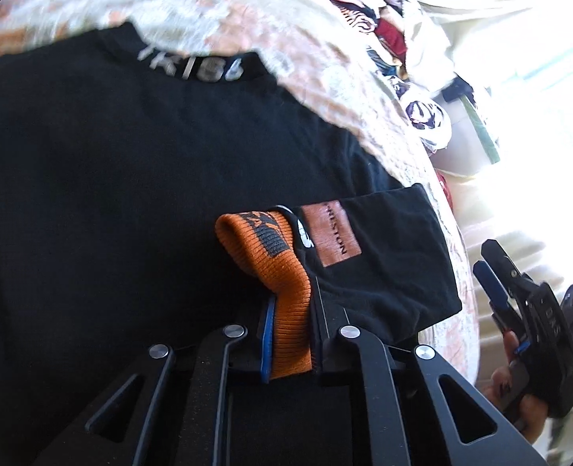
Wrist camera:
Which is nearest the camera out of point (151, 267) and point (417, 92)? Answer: Point (151, 267) is nearer the lens.
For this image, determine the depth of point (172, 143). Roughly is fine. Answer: Point (172, 143) sits about 125 millimeters away.
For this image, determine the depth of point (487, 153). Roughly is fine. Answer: Roughly 1111 millimeters from the viewpoint.
